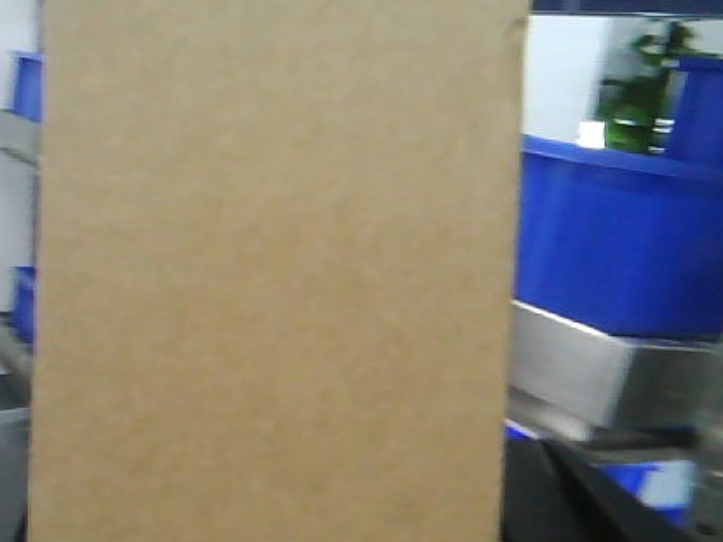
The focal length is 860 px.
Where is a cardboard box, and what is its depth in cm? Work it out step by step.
Position in the image: (272, 295)
Edge pixels: (41, 285), (511, 299)
Size in the image = √((511 − 41)² + (299 − 285)²) = 470 px
Physical size ≈ 4.7 cm
Depth = focal length × physical size / size in the image = 860 × 4.7 / 470 = 8.6 cm
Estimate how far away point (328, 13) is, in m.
0.086
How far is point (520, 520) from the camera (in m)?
0.090
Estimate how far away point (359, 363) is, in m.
0.097
